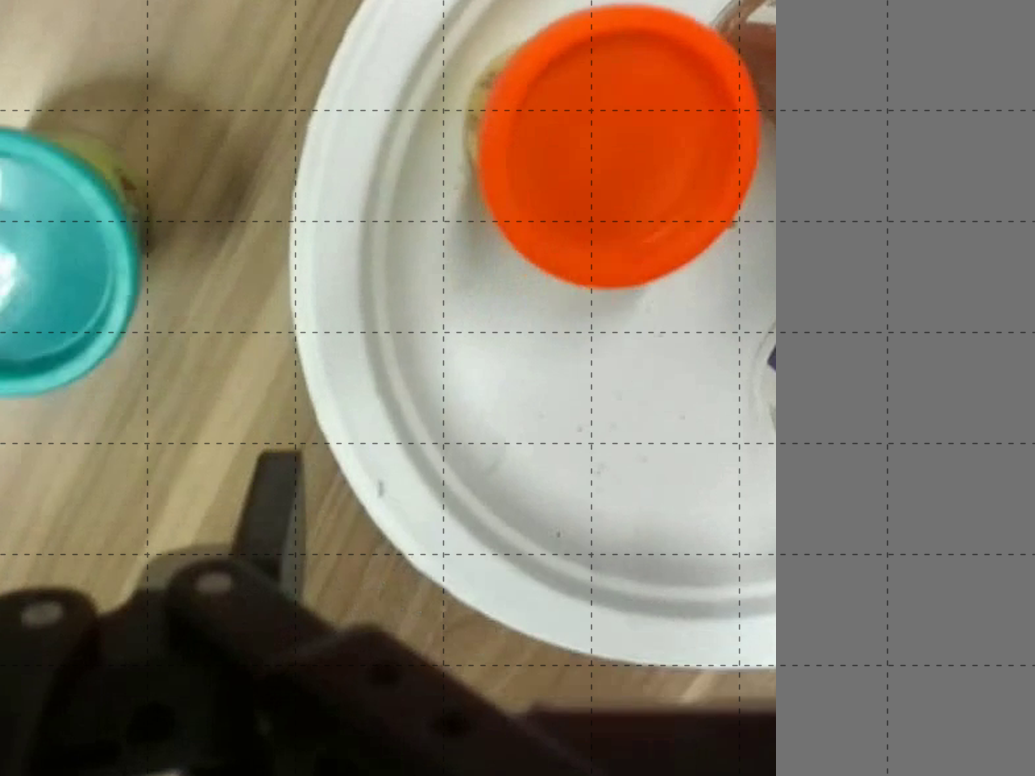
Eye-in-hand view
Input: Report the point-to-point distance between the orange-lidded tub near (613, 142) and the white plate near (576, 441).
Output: approx. 102 millimetres
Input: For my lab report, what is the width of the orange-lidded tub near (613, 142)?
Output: approx. 52 millimetres
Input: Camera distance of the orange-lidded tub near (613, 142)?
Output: approx. 173 millimetres
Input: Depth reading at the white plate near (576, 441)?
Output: approx. 254 millimetres
